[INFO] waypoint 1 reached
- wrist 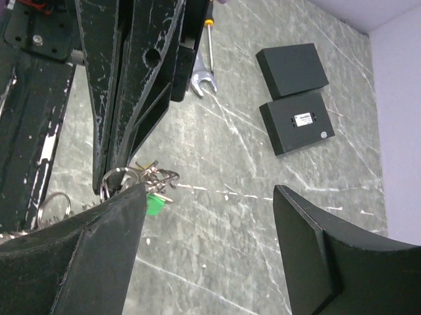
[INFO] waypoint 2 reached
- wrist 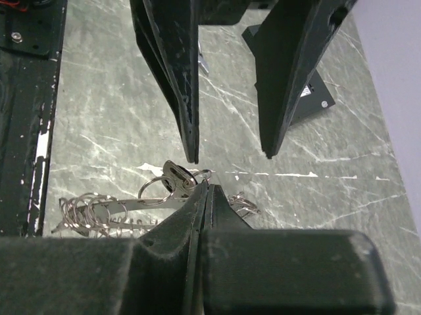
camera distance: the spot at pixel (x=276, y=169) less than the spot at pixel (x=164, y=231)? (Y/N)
N
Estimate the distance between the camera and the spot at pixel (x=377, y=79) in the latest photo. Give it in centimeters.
72.2
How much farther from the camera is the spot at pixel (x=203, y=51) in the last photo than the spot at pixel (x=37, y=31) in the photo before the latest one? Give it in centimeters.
12.2
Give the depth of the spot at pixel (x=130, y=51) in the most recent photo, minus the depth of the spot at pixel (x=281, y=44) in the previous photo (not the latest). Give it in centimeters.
-17.6
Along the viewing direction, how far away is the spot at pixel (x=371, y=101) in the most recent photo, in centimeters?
68.9
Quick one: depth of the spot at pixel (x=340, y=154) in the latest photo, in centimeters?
57.1
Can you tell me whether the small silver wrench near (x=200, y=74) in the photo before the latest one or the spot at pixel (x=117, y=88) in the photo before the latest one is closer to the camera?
spot at pixel (x=117, y=88) in the photo before the latest one
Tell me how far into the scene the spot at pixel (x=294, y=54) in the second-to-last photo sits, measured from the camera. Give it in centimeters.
58.4
